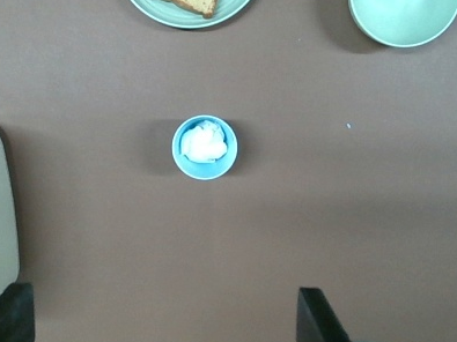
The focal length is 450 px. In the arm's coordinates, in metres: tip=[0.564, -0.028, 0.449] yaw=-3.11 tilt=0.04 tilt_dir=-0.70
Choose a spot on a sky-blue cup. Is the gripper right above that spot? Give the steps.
Sky-blue cup: pixel (203, 171)
Where the gripper would land: (196, 170)
Gap right in the picture ≈ 0.008 m
Gap up in the picture ≈ -0.001 m
Picture right, in the arm's axes = (cos(yaw), sin(yaw)) = (cos(-3.11), sin(-3.11)) = (-1.000, -0.032)
Picture up, in the arm's axes = (-sin(yaw), cos(yaw)) = (0.032, -1.000)
Move = gap right * picture right + gap up * picture up = 0.008 * (-1.000, -0.032) + (-0.001) * (0.032, -1.000) = (-0.008, 0.001) m
Goal = tip + move = (0.564, -0.028) + (-0.008, 0.001) = (0.556, -0.027) m
Length of the move = sqrt((-0.008)^2 + 0.001^2) = 0.008 m
Lined up (within 0.02 m)? 0.008 < 0.02, so yes
